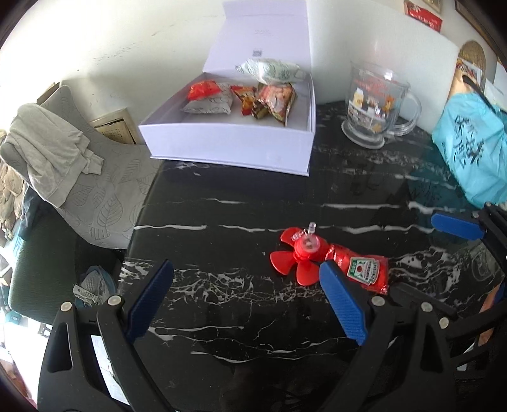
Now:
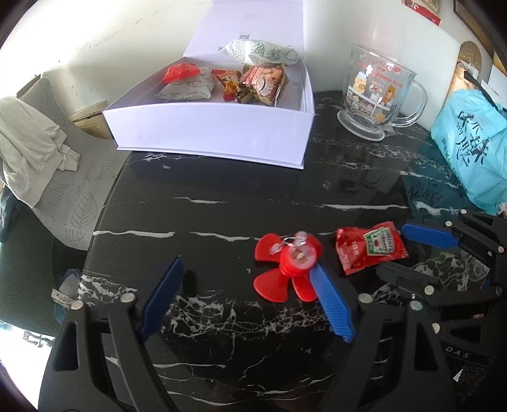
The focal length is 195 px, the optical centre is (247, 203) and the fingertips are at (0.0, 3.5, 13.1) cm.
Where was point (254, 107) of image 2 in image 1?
[268, 128]
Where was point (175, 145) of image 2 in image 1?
[202, 155]
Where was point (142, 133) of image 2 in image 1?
[175, 146]
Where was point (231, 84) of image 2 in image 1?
[248, 100]
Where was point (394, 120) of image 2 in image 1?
[392, 129]
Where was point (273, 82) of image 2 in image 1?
[284, 100]
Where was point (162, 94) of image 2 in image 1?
[188, 108]
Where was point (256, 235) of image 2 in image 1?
[270, 227]
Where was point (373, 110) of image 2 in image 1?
[370, 122]
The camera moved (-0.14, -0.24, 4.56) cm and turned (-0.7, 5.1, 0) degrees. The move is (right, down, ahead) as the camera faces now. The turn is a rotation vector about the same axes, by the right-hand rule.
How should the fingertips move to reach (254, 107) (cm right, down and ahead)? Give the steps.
Same point in image 1: (268, 128)
Lens distortion: too large to triangulate
Depth by eye ≈ 13.8 cm
Right of the camera ≈ 0.6 cm
Down from the camera ≈ -7.4 cm
From the fingertips = (right, down, depth) − fingertips = (0.6, -7.4, 13.8) − (0.0, 3.5, 13.1) = (0.6, -10.9, 0.7) cm
Between the fingers? no
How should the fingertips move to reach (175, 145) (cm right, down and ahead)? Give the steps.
Same point in image 1: (202, 155)
Lens distortion: small
Without the rotation = (202, 155) rotated by (0.7, -5.1, 0) degrees = (183, 151)
Disparity in x = 183 − 175 = 8 px, too small to triangulate
Depth by eye ≈ 18.7 cm
Right of the camera ≈ -7.5 cm
Down from the camera ≈ -6.0 cm
From the fingertips = (right, down, depth) − fingertips = (-7.5, -6.0, 18.7) − (0.0, 3.5, 13.1) = (-7.5, -9.5, 5.6) cm
Between the fingers? no
